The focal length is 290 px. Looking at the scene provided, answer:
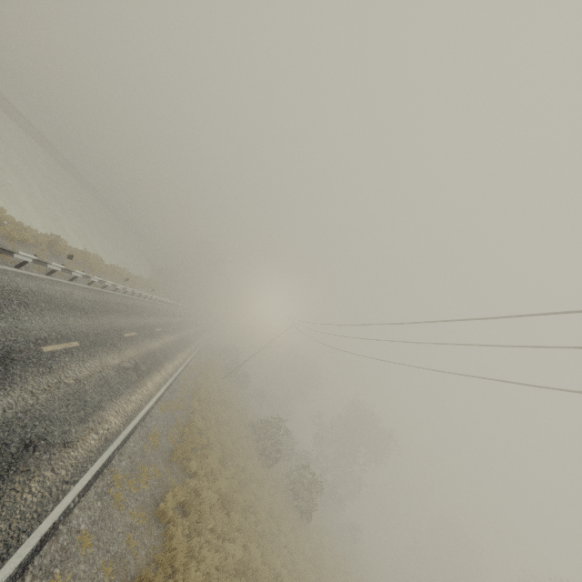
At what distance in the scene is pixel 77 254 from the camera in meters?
19.0

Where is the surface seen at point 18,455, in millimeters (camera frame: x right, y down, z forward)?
(-5510, 3320, 5887)

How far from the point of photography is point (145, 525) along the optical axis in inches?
314

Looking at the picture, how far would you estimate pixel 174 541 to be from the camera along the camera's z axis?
303 inches

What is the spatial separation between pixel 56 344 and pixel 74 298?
4839 millimetres

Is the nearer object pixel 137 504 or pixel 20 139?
pixel 137 504

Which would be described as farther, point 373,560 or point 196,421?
point 373,560

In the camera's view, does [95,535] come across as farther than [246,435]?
No

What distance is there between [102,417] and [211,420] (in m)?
11.4

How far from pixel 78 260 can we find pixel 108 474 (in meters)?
15.2

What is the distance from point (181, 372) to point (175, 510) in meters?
13.4

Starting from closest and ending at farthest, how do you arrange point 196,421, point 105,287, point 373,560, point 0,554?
point 0,554 < point 196,421 < point 105,287 < point 373,560

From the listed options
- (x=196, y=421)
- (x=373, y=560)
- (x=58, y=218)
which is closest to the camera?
(x=196, y=421)

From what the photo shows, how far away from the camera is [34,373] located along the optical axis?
25.6ft

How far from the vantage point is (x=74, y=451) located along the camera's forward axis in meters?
7.27

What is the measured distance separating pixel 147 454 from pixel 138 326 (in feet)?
36.1

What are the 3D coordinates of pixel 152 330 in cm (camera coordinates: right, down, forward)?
(-1055, 301, 2214)

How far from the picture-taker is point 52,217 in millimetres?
23078
